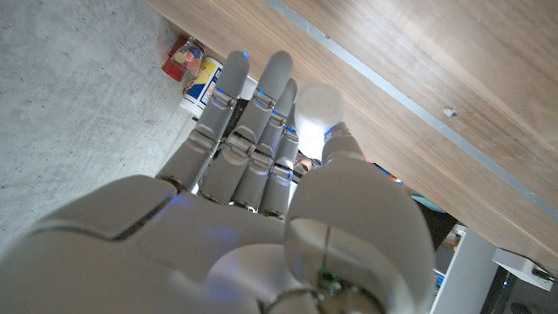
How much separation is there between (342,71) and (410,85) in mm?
94

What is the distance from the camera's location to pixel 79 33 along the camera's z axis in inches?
17.28

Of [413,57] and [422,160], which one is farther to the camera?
[422,160]

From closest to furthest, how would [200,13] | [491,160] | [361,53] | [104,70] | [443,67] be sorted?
[443,67], [361,53], [491,160], [200,13], [104,70]

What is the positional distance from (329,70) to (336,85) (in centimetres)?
3.4

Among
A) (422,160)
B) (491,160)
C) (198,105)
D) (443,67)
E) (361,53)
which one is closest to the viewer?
(443,67)

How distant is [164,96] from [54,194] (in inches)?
20.40

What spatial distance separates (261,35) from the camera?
32.3 centimetres

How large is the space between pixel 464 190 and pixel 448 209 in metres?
0.203

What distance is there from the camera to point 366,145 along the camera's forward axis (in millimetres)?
482

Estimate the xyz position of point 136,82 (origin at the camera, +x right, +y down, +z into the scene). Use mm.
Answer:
(-496, -262, 691)

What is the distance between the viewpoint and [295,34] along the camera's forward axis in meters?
0.282

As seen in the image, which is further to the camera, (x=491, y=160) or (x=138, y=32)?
(x=138, y=32)

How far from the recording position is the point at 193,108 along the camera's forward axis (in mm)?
735

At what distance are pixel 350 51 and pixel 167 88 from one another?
0.902 metres

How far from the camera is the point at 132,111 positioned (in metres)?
0.753

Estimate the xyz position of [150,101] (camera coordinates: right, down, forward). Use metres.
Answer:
(-0.537, -0.239, 0.832)

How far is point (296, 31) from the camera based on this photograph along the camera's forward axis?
276 mm

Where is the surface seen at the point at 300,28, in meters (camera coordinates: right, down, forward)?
(0.035, -0.170, 0.267)

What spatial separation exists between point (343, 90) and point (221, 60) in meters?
0.552

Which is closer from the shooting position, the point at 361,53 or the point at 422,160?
the point at 361,53

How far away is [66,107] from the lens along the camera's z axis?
0.496 m

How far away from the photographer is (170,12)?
16.60 inches
